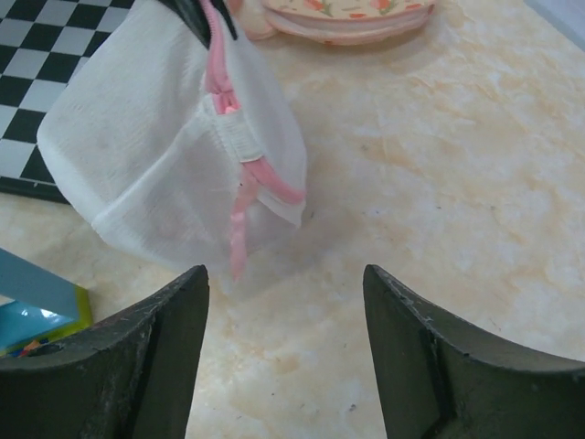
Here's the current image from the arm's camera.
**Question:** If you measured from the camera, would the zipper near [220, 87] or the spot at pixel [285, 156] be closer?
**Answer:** The zipper near [220, 87].

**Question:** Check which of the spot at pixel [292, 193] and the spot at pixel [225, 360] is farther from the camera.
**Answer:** The spot at pixel [225, 360].

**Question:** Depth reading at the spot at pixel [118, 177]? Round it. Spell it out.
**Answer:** Twenty centimetres.

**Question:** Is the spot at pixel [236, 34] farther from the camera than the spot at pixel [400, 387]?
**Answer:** Yes.

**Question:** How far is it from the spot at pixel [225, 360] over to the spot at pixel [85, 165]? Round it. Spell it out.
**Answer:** Eighteen centimetres.

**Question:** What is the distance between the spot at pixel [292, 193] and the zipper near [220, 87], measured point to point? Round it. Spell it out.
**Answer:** Seven centimetres.

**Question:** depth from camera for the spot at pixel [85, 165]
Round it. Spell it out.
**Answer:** Twenty centimetres.

